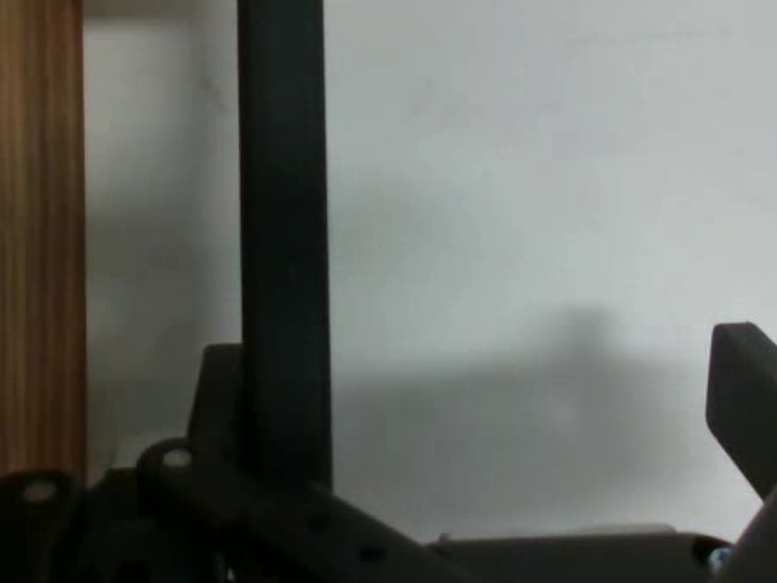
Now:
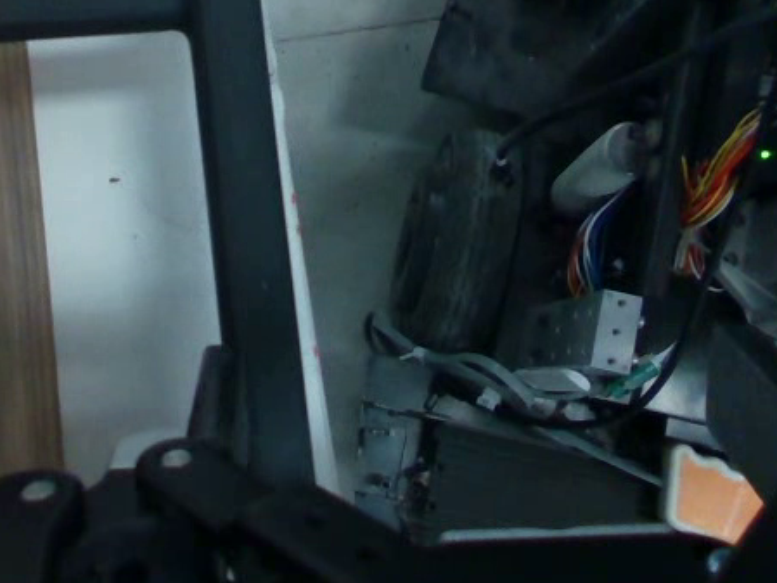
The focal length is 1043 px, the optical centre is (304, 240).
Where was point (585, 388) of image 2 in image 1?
out of view
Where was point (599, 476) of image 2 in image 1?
out of view
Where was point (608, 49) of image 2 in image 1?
out of view
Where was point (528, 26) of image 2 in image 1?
out of view
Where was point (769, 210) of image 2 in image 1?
out of view
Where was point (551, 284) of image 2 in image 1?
out of view
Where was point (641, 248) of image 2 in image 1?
out of view
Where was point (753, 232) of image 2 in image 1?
out of view
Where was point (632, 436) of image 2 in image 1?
out of view
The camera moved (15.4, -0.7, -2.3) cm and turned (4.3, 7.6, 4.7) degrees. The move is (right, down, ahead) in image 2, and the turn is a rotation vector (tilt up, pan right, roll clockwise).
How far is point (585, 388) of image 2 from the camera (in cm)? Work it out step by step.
In image 1: out of view, so can't triangulate
Estimated depth: about 54.4 cm
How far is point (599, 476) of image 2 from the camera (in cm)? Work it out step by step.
In image 1: out of view, so can't triangulate
Estimated depth: about 65.8 cm
